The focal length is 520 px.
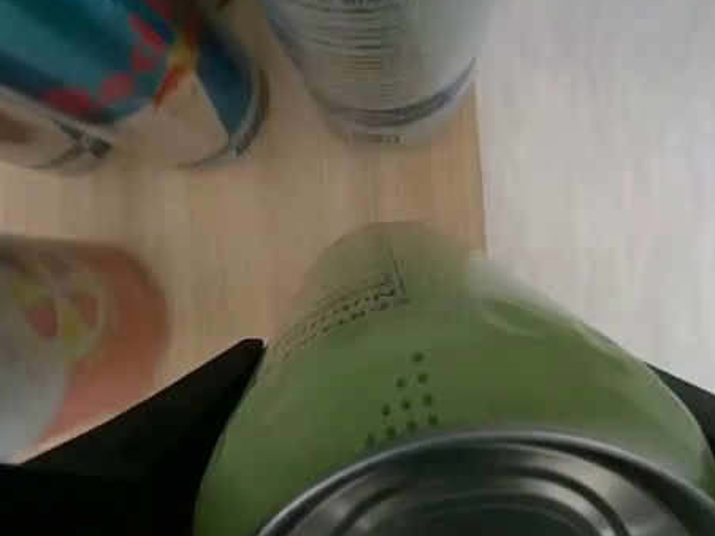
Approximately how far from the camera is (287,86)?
7.21 inches

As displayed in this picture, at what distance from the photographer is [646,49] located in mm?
215

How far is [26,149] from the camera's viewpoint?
162 mm

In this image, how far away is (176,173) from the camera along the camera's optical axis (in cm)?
18.8

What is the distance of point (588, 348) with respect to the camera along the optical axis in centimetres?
6.4

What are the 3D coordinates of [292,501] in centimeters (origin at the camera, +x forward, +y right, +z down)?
(5.4, -0.7, 2.5)

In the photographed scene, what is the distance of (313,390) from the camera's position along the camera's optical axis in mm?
63

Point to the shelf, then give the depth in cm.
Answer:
[229, 219], 18.5 cm

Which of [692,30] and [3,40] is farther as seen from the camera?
[692,30]

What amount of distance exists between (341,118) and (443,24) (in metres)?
0.059

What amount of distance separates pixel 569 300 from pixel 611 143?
6.9 cm

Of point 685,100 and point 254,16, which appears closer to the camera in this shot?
point 254,16

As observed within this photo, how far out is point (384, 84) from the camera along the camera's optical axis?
0.117 m

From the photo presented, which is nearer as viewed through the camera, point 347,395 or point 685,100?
point 347,395

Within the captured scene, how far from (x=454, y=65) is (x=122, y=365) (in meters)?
0.129

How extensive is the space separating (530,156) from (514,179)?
1.2cm

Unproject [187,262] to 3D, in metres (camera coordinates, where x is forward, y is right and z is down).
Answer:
(0.187, -0.062, -0.002)

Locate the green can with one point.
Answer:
(458, 362)

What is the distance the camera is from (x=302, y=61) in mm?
119
